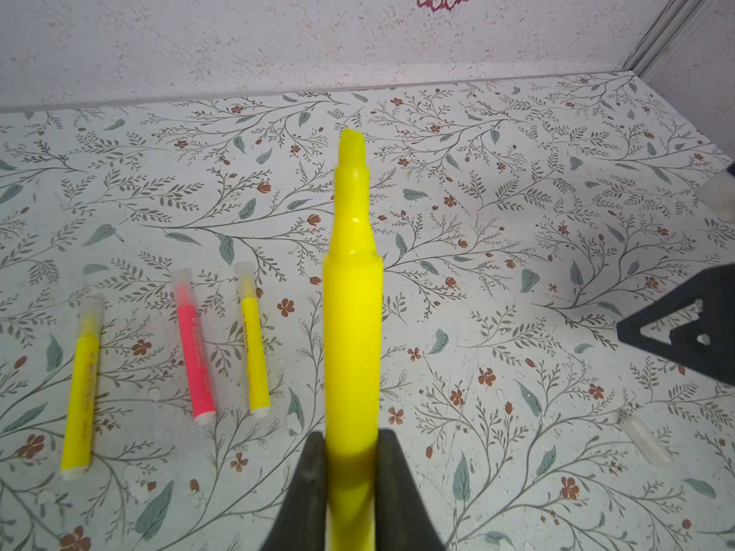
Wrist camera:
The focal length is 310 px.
Length of the straight line joining the surface at (x=51, y=506) and the desk at (x=511, y=191) in centimetres? Just the number.
52.5
Distance of the surface at (x=181, y=484) from the lens in centimetres? Just the number.
22.2
How much distance lies between the surface at (x=358, y=210) and the surface at (x=178, y=90), point to point in centimetres? Just the number.
52.8
